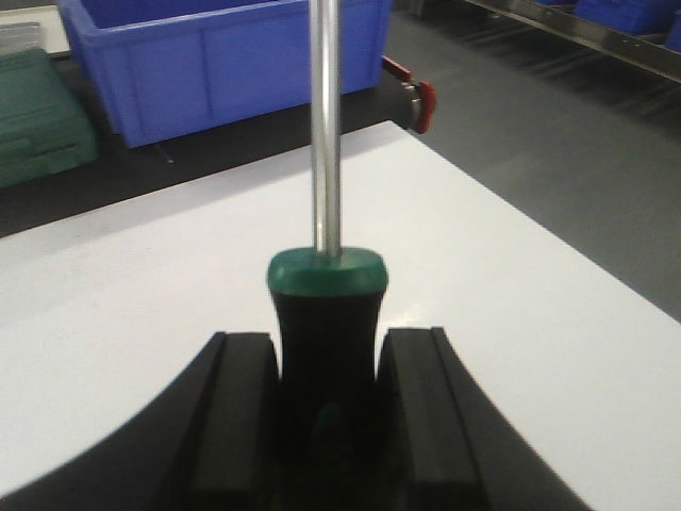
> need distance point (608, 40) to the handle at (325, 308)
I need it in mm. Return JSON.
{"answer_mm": 2805}
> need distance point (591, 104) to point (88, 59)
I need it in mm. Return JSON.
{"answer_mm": 2533}
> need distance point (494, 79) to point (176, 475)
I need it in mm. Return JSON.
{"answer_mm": 3017}
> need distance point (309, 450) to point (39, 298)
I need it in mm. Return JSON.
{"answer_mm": 581}
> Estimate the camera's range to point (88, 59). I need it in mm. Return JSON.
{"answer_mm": 710}
